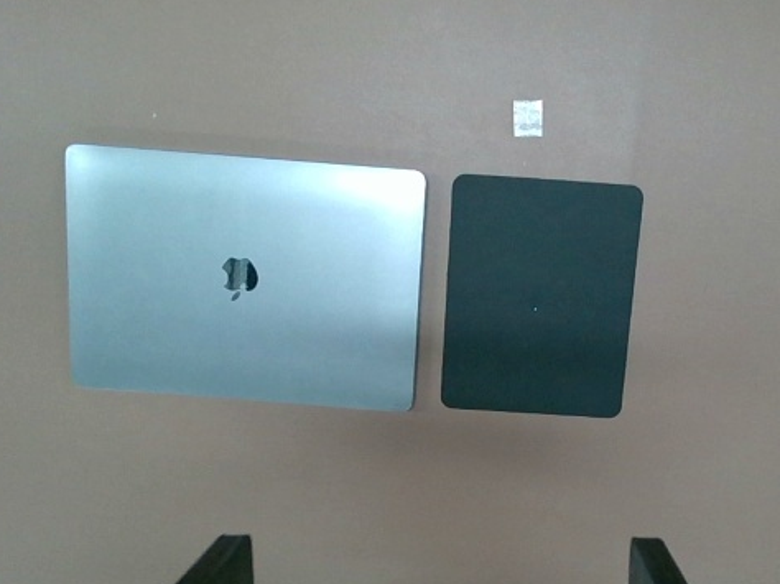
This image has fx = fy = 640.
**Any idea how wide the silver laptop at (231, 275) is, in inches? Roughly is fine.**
For the silver laptop at (231, 275), the width is 8 inches.

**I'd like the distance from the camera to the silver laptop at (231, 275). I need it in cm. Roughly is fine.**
Along the camera's viewing axis, the silver laptop at (231, 275) is 54 centimetres out.

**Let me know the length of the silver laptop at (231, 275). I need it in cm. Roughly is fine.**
In real life, the silver laptop at (231, 275) is about 30 centimetres long.

